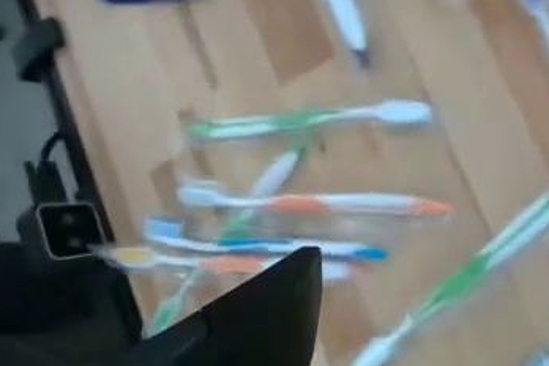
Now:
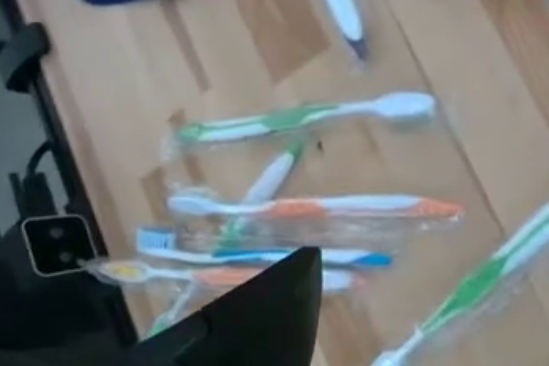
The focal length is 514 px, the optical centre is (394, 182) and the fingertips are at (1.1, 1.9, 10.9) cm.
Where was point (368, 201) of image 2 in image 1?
[367, 198]
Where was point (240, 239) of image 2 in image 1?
[245, 229]
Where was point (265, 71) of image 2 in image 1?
[274, 74]
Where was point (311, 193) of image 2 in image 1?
[314, 189]
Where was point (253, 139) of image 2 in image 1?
[259, 137]
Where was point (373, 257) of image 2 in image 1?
[369, 251]
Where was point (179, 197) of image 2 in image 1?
[187, 189]
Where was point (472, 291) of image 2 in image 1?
[460, 284]
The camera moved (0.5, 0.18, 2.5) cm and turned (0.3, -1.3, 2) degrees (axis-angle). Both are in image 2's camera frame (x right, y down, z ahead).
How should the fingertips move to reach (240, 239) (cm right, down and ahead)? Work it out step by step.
In image 1: (245, 229)
Lens distortion: small
Corrected for the turn = (245, 229) rotated by (-0.3, 1.3, -2) degrees = (259, 236)
Disparity in x = 259 - 240 = 19 px
Pixels from centre = 259 - 394 = -135 px
Depth = (focal length × move right - pixels from centre × move ahead) / disparity = (514 × 0.5 - (-135) × 2.5) / 19 = (257 - (-337.5)) / 19 = 594.5 / 19 = 31.3 cm
Right of the camera = (x - centre x) × depth / focal length = (240 - 394) × 31.3 / 514 = -9.4 cm
Down from the camera = (y - centre y) × depth / focal length = (239 - 182) × 31.3 / 514 = 3.5 cm
Offset = (right, down, depth) - fingertips = (-9.4, 3.5, 31.3) - (1.1, 1.9, 10.9) = (-10.5, 1.6, 20.4) cm
Would closing now pinch that exact spot? no
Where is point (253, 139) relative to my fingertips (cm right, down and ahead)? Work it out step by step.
In image 1: (259, 137)
Lens distortion: small
Corrected for the turn = (259, 137) rotated by (-0.3, 1.3, -2) degrees = (270, 144)
Disparity in x = 270 - 253 = 17 px
Pixels from centre = 270 - 394 = -124 px
Depth = (focal length × move right - pixels from centre × move ahead) / disparity = (514 × 0.5 - (-124) × 2.5) / 17 = (257 - (-310)) / 17 = 567 / 17 = 33.4 cm
Right of the camera = (x - centre x) × depth / focal length = (253 - 394) × 33.4 / 514 = -9.2 cm
Down from the camera = (y - centre y) × depth / focal length = (139 - 182) × 33.4 / 514 = -2.8 cm
Offset = (right, down, depth) - fingertips = (-9.2, -2.8, 33.4) - (1.1, 1.9, 10.9) = (-10.3, -4.7, 22.5) cm
Would closing now pinch that exact spot? no
